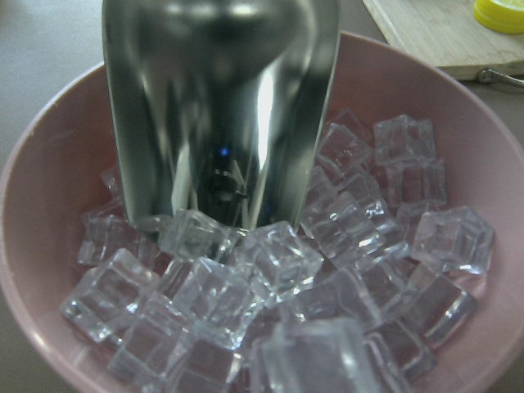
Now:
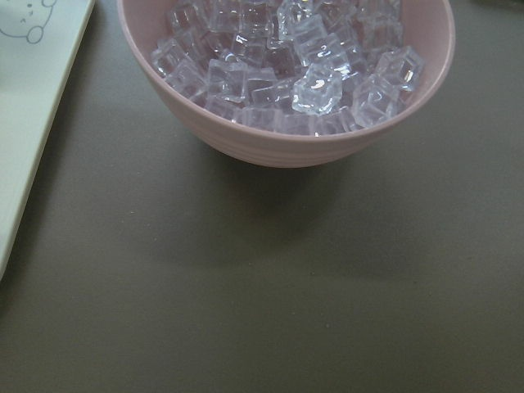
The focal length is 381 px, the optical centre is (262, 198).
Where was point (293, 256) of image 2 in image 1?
out of view
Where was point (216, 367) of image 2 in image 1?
out of view
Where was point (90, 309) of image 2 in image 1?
out of view
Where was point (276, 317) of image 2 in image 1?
out of view
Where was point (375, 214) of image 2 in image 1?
out of view
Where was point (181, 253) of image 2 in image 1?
out of view
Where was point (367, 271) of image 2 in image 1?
out of view
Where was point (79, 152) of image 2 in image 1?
out of view
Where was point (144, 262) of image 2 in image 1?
out of view
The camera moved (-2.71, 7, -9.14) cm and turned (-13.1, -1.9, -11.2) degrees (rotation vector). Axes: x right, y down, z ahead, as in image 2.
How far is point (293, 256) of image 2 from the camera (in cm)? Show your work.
In image 1: out of view, so can't triangulate
Depth by eye ≈ 26.7 cm
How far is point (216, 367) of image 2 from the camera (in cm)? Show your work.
In image 1: out of view, so can't triangulate
Depth by eye ≈ 23.4 cm
